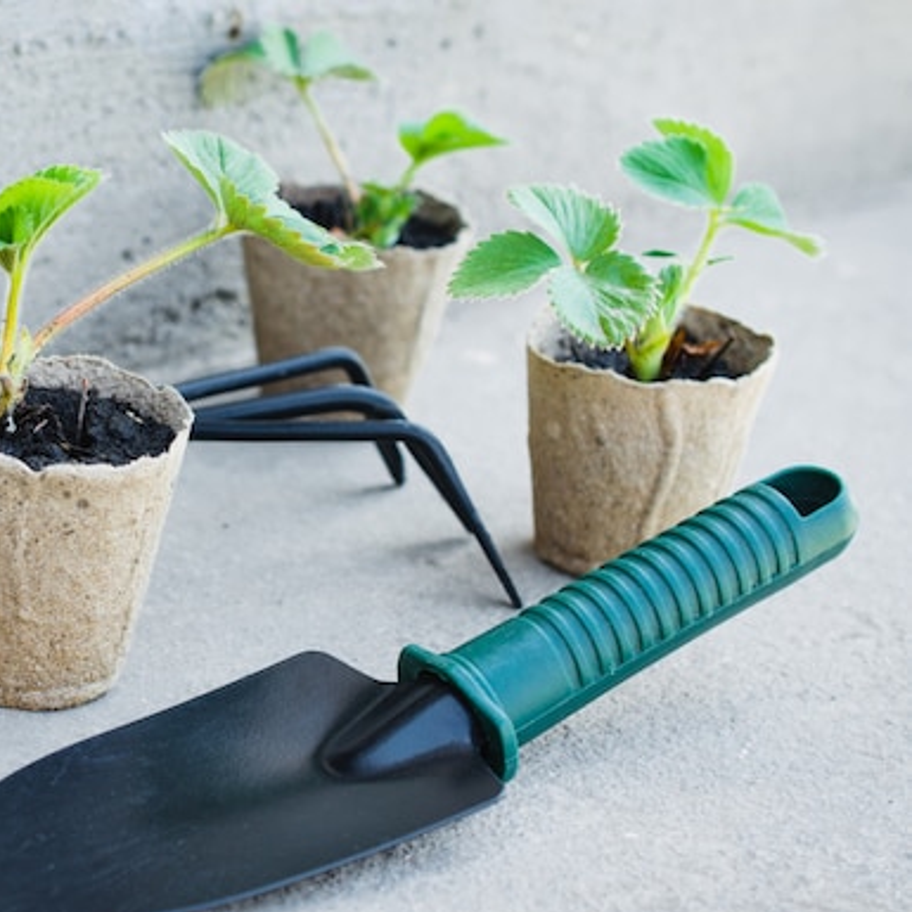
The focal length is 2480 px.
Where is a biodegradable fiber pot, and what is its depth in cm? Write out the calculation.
Location: (36, 548)
Edges: (1, 704), (81, 358)
Apparent span = √((81 − 1)² + (704 − 358)²) = 355 px
Physical span ≈ 9.1 cm
Distance = focal length × physical span ÷ apparent span = 2480 × 9.1 ÷ 355 = 63.6 cm
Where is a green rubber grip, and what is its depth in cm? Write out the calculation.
Location: (640, 605)
Edges: (470, 704), (844, 491)
Apparent span = √((844 − 470)² + (704 − 491)²) = 430 px
Physical span ≈ 11.2 cm
Distance = focal length × physical span ÷ apparent span = 2480 × 11.2 ÷ 430 = 64.6 cm
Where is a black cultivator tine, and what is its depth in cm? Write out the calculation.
Location: (375, 434)
Edges: (197, 418), (519, 593)
Apparent span = √((519 − 197)² + (593 − 418)²) = 366 px
Physical span ≈ 10.5 cm
Distance = focal length × physical span ÷ apparent span = 2480 × 10.5 ÷ 366 = 71.1 cm
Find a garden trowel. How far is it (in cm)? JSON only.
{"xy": [339, 744], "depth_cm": 62.3}
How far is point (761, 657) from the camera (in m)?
0.70
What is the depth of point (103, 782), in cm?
60.9
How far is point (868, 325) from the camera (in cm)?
93.9
